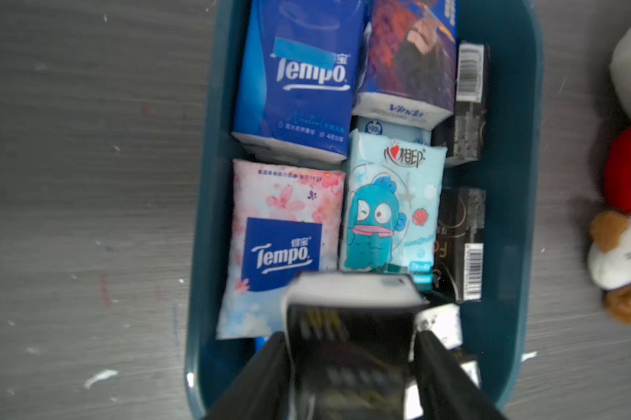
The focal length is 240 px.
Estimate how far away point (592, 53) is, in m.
0.233
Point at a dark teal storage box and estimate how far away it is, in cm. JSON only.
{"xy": [497, 311], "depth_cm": 13.2}
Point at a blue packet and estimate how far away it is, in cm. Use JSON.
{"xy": [304, 35], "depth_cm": 11.1}
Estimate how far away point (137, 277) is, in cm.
14.6
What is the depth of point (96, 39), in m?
0.139
